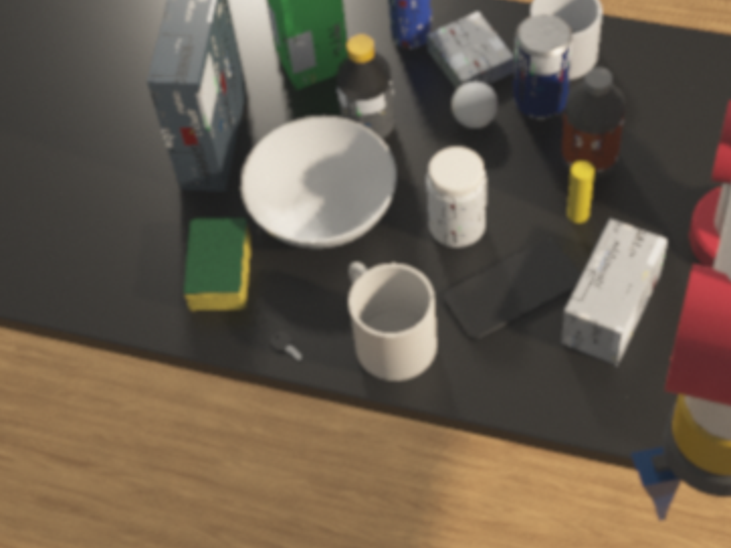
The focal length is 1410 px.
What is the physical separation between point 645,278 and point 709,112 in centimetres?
31.0

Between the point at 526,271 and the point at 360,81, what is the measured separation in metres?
0.291

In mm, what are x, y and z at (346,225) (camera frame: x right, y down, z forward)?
(-23, -57, 1664)

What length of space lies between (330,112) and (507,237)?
290 mm

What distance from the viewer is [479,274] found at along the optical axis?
1612 millimetres

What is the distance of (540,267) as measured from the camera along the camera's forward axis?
5.283 ft

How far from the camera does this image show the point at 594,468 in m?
2.365

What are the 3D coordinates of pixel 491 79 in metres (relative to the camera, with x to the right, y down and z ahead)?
(0.159, -0.244, 1.767)

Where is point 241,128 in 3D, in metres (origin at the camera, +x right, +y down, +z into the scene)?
(-0.155, -0.182, 1.760)

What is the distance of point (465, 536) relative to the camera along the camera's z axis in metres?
2.315

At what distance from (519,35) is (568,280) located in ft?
0.967

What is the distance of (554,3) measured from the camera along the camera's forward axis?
176.6cm

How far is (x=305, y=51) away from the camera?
1.737 meters

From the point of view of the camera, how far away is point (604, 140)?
5.313 ft

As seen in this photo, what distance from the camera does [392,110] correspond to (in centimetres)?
170.3

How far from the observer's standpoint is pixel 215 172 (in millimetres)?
1677
